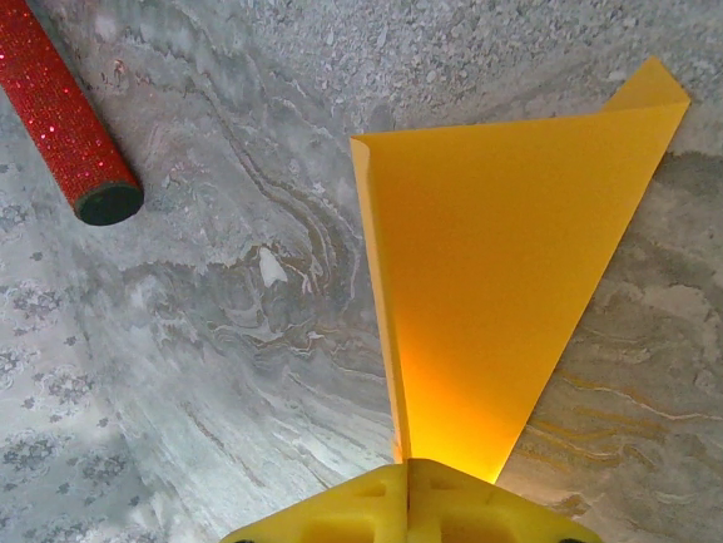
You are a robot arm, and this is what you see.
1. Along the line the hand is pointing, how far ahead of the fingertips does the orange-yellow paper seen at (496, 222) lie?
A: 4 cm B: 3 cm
B
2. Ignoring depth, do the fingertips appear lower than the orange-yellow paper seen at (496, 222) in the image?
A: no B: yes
B
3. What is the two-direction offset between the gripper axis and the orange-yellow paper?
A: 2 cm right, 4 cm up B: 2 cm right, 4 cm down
A
